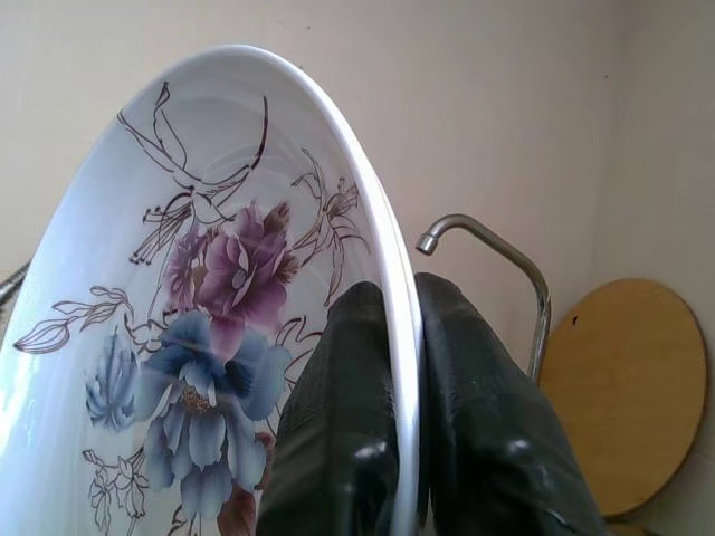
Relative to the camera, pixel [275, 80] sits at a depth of twelve centimetres.
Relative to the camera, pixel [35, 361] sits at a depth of nineteen centimetres.
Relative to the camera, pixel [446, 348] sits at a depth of six centimetres.
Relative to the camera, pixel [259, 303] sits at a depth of fourteen centimetres.
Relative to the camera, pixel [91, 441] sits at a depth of seventeen centimetres.
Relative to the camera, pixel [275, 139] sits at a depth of fourteen centimetres.
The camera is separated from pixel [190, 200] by seventeen centimetres.
